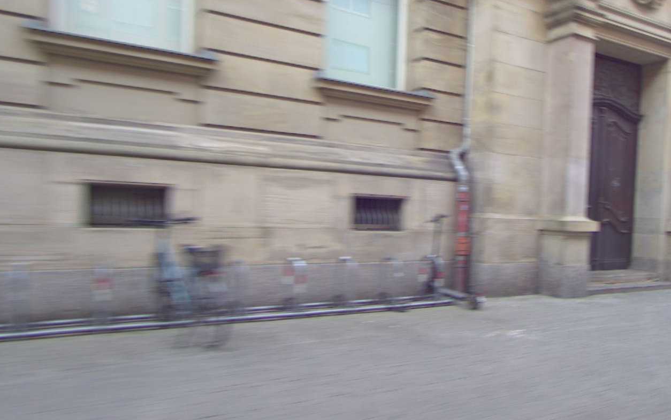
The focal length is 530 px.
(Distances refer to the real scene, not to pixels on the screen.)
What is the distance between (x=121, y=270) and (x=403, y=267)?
3.87m

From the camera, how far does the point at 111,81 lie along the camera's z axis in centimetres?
651

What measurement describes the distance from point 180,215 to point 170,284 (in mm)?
1164

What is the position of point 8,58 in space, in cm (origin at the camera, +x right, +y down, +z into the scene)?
(-350, -156, 609)

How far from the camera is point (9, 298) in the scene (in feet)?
19.2

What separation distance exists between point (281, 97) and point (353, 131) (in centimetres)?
122

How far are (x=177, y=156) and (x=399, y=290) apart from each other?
360 centimetres

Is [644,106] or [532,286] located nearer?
[532,286]

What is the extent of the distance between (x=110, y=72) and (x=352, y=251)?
3748mm

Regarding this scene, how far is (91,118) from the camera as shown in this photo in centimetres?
635

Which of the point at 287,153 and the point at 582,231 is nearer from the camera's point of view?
the point at 287,153

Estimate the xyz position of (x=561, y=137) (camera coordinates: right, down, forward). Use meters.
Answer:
(3.69, -1.13, 8.30)

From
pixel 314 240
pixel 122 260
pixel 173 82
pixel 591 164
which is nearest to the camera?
pixel 122 260

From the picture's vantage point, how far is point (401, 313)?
6.64m

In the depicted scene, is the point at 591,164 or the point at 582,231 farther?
the point at 591,164

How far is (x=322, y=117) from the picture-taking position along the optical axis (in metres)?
7.75

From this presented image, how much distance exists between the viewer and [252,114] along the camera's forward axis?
7.18 metres

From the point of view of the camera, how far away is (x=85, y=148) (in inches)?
242

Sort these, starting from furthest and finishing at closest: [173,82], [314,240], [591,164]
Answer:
[591,164], [314,240], [173,82]

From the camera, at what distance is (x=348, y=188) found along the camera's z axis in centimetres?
755

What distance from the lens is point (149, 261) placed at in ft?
19.0

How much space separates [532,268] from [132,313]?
6.10m

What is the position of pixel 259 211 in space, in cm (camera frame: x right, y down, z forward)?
(-98, 3, 701)
